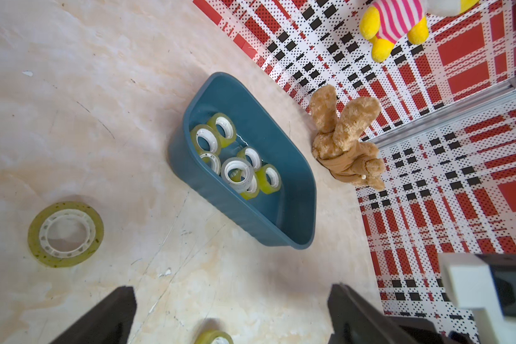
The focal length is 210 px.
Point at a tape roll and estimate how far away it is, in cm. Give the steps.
Location: (66, 211)
Edge pixels: (52, 204), (78, 263)
Span in the image = √((78 - 52)² + (263 - 204)²) = 64 px
Real span ≈ 4.7 cm
Distance = focal length × real span / span in the image = 210 × 4.7 / 64 = 15.4 cm
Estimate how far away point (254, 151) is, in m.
0.36
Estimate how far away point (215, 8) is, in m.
0.47
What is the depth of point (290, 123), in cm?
54.4
